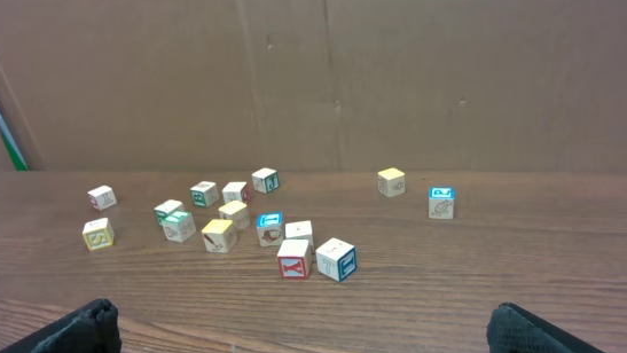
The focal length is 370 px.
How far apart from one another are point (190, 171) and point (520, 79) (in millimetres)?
599

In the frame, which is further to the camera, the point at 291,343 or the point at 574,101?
the point at 574,101

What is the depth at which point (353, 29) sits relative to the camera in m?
0.554

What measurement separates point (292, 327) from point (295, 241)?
0.099 m

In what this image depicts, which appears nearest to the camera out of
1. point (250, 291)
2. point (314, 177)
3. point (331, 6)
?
point (250, 291)

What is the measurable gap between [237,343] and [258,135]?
1.378 ft

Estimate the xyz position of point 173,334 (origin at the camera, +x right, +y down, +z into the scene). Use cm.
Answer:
(-13.2, 14.9, 34.7)

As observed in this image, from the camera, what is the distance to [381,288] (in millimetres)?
369

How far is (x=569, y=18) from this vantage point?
0.475 metres

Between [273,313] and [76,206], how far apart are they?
0.492 metres

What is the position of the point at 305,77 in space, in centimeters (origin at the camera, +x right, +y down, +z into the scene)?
(-1.3, -16.0, 60.6)

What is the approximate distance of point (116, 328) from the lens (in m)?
0.091

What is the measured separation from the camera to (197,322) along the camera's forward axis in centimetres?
35.7

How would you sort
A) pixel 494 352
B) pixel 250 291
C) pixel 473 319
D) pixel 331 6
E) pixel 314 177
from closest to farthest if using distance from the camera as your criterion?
pixel 494 352 → pixel 473 319 → pixel 250 291 → pixel 331 6 → pixel 314 177

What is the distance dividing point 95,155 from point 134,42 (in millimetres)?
318

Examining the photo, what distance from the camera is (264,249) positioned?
1.509 ft

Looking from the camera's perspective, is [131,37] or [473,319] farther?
[131,37]

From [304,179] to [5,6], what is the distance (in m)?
0.723

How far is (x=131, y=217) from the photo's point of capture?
0.591m

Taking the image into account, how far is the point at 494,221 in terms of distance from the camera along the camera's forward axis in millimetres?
451

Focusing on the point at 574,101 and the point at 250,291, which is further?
the point at 574,101

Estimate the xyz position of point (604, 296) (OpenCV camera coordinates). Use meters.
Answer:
(0.257, 0.106, 0.323)

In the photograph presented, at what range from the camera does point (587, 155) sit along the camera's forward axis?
53.7 centimetres
